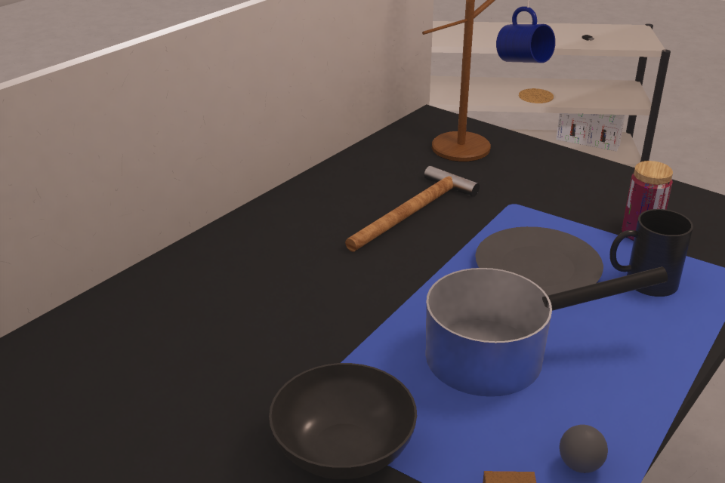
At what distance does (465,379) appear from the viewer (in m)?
1.14

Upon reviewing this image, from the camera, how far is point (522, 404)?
3.705 feet

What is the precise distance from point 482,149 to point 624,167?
11.10 inches

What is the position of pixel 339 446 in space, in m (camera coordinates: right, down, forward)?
(-0.029, 0.256, 1.061)

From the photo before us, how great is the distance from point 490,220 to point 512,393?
0.45 meters

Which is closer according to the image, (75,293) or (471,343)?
(471,343)

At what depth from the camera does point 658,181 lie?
1.39 metres

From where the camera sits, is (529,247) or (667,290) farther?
(529,247)

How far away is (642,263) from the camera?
131.6 cm

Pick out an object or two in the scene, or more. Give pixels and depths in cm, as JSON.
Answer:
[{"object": "hammer", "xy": [414, 204], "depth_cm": 153.2}, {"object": "pot", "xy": [501, 318], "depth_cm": 126.4}]

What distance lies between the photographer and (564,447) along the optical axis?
3.321ft

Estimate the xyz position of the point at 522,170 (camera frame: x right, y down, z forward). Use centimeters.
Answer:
(31.8, -14.0, 168.7)

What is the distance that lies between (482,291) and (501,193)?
40.6cm

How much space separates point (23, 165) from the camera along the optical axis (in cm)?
118.5

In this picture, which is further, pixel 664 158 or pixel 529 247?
pixel 664 158

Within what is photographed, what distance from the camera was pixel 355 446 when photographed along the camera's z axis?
1.06 metres

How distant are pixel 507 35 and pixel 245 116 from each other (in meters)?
0.60

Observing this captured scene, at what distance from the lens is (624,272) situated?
138.6 cm
